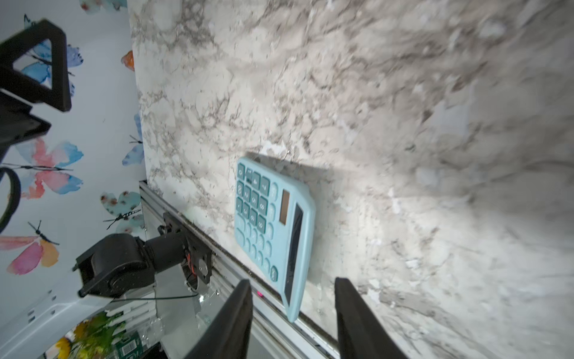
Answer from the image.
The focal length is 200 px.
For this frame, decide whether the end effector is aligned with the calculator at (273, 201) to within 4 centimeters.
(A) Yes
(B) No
A
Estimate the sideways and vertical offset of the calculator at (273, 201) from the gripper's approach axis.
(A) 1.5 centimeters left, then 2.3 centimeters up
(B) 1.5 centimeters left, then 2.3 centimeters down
B
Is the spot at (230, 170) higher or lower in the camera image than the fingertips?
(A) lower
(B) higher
B
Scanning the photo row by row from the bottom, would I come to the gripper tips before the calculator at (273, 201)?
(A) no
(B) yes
B
